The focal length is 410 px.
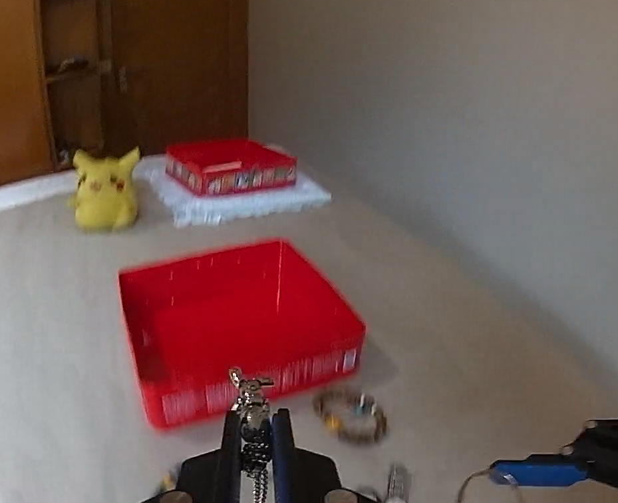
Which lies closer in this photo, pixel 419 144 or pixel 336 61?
pixel 419 144

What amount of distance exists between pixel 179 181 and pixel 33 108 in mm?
1411

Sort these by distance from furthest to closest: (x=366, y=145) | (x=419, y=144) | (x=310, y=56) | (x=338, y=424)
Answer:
(x=310, y=56)
(x=366, y=145)
(x=419, y=144)
(x=338, y=424)

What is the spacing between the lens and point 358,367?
457mm

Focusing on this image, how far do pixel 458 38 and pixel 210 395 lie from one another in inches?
51.70

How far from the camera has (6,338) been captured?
1.441ft

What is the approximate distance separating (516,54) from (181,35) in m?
2.144

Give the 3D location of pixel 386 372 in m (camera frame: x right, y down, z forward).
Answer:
(0.096, 0.142, 0.469)

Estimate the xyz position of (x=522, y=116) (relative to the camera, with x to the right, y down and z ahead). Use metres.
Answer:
(0.633, -0.415, 1.041)

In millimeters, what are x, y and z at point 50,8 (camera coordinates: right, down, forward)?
(-1304, -1402, 1601)

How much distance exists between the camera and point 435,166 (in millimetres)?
1413

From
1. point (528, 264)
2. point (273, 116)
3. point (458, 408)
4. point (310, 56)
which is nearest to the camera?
point (458, 408)

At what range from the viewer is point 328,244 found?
0.744 metres

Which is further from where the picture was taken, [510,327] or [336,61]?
[336,61]

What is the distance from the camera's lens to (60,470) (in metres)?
0.298

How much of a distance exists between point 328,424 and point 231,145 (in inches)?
31.38

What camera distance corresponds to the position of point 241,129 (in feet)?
9.520

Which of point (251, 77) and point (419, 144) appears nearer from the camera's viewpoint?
point (419, 144)

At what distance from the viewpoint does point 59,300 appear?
0.529m

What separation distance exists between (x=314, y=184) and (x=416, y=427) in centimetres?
65.5

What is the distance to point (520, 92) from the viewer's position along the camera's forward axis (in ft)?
3.361

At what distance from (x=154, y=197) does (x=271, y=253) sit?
0.430 meters

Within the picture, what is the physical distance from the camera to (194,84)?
8.412ft
